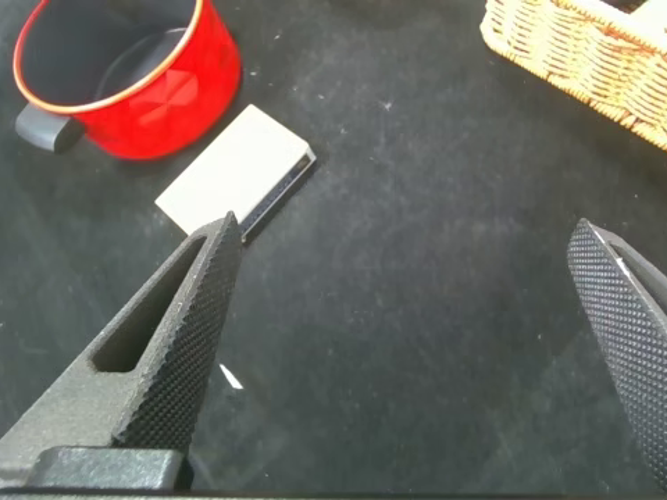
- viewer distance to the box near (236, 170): 30.9 cm
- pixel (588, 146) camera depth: 26.1 cm
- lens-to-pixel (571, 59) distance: 25.6 cm
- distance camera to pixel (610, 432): 20.9 cm
